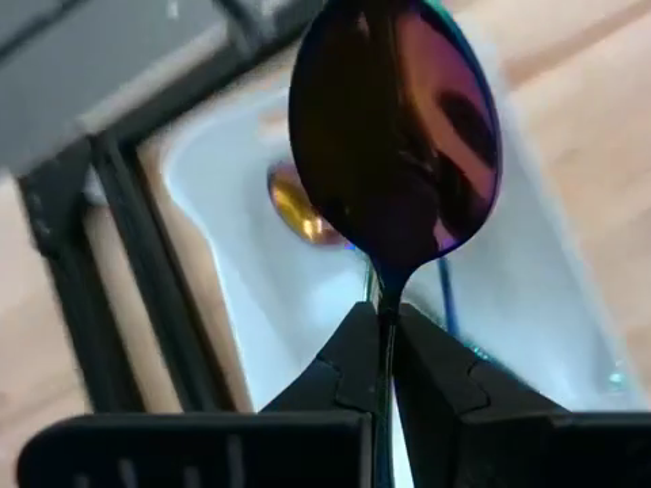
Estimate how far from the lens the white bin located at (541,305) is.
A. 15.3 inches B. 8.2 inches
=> B
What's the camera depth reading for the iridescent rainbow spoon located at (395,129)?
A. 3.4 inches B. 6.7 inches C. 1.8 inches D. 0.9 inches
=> A
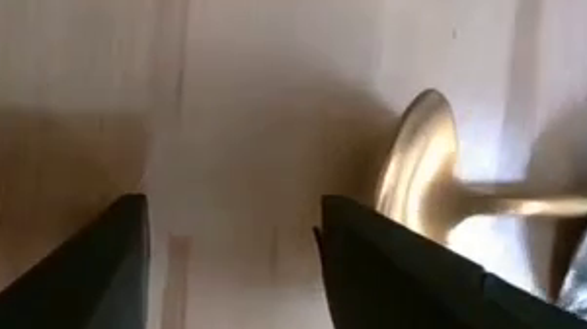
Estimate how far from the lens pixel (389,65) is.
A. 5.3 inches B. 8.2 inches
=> A
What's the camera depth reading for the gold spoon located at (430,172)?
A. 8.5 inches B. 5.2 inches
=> B
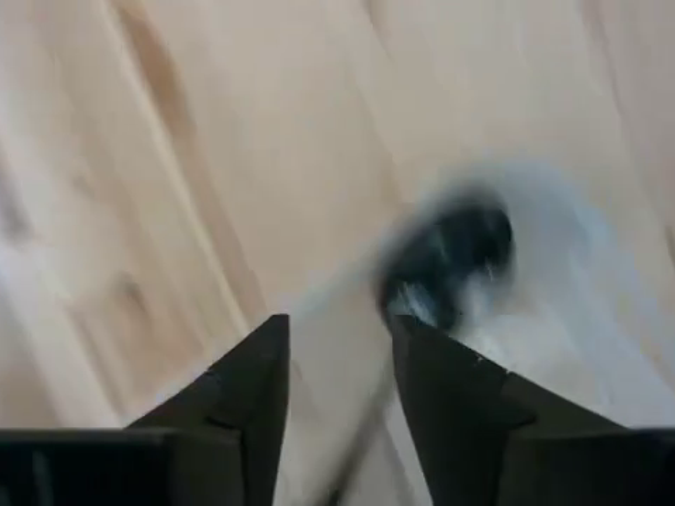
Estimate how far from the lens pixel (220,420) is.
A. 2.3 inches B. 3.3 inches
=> A
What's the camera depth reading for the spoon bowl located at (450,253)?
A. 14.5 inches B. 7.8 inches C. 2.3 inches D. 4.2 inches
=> B
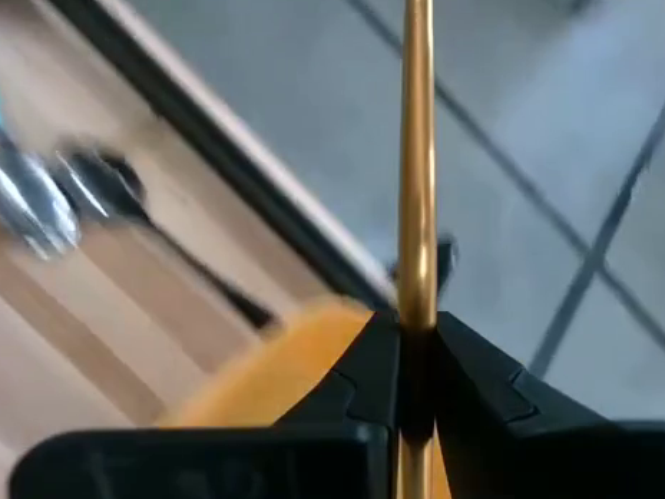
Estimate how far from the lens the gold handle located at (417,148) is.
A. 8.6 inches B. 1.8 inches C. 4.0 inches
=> C
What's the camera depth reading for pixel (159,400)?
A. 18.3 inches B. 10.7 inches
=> B
